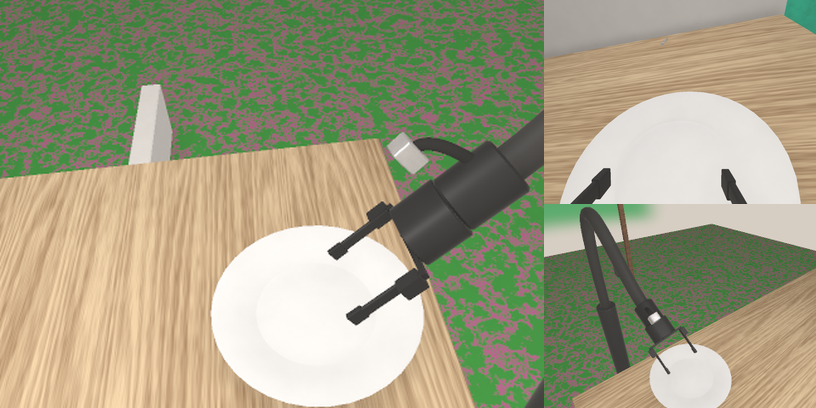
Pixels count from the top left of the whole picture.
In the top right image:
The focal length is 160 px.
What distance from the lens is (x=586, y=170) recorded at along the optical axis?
0.687 ft

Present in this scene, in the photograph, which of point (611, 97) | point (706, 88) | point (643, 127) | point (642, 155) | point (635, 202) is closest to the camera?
point (635, 202)

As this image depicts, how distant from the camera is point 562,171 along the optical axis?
0.23 metres

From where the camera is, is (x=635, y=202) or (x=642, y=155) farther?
(x=642, y=155)

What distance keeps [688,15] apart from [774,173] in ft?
1.76

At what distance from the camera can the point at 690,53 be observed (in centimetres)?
44.1

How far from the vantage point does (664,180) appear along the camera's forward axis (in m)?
0.19

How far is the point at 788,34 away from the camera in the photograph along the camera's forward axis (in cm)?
41.5

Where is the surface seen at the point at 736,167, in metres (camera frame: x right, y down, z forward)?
(0.066, 0.075, 0.186)

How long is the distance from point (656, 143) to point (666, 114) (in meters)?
0.05

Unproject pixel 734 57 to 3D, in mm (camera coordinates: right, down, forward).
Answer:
(129, -106, 381)

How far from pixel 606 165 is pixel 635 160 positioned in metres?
0.04

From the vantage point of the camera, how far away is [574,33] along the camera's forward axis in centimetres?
60.6

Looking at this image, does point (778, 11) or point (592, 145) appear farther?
point (778, 11)

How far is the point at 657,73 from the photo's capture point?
1.290 ft

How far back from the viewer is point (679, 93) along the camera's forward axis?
0.29 m
